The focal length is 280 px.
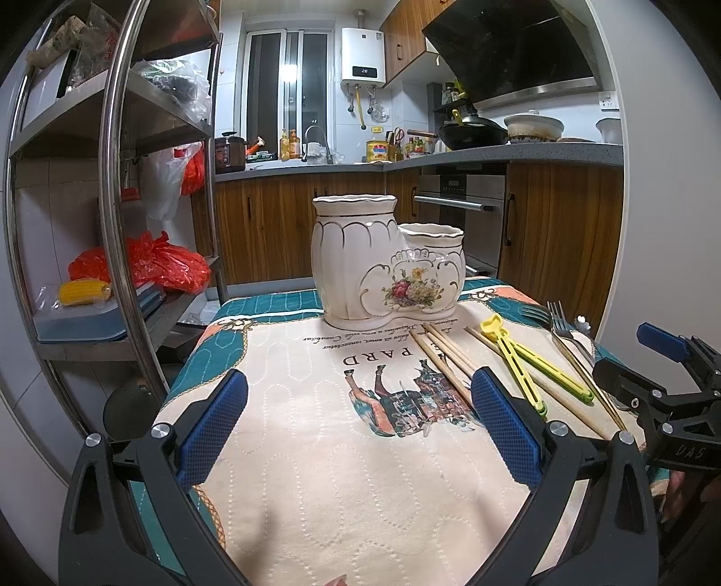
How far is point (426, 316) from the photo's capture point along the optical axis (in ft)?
0.994

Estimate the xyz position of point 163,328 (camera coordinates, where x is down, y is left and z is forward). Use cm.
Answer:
(5.8, 35.0, 41.1)

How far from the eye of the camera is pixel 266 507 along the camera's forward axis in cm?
10.5

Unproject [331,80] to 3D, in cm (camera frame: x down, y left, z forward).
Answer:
(-180.4, 21.8, 180.9)

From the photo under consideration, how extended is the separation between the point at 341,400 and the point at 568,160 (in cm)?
64.4

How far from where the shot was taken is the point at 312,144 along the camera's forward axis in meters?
1.874

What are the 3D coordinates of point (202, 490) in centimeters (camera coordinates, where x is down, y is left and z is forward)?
(10.7, 8.5, 10.7)

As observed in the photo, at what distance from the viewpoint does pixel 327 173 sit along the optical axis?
1.524 meters

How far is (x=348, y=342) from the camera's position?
0.264 m

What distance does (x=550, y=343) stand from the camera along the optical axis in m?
0.242

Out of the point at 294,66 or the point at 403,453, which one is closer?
the point at 403,453

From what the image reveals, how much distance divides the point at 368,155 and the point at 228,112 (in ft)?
3.655

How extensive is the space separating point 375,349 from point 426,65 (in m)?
1.903

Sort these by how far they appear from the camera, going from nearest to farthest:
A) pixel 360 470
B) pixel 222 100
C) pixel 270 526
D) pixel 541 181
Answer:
pixel 270 526 < pixel 360 470 < pixel 541 181 < pixel 222 100

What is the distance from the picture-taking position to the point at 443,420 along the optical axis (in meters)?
0.165

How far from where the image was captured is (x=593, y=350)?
21.5 cm

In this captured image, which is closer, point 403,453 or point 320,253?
point 403,453

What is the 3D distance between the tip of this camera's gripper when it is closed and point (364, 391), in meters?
0.078

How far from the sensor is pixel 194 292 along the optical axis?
54.4cm

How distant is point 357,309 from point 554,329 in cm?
23.2

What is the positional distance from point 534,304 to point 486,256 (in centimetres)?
52.5

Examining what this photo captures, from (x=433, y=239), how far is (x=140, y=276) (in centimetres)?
51.2

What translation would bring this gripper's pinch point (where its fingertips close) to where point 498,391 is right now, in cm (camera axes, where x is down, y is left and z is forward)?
(0.1, -5.2, -4.2)

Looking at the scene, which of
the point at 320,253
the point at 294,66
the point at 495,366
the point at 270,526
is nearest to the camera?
the point at 270,526

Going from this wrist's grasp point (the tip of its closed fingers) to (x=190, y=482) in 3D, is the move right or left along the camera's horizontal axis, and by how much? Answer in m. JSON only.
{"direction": "left", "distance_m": 0.047}

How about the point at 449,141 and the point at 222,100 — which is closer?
the point at 449,141

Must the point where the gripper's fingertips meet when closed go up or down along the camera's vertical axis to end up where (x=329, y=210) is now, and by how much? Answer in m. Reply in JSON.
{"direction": "up", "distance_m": 0.113}
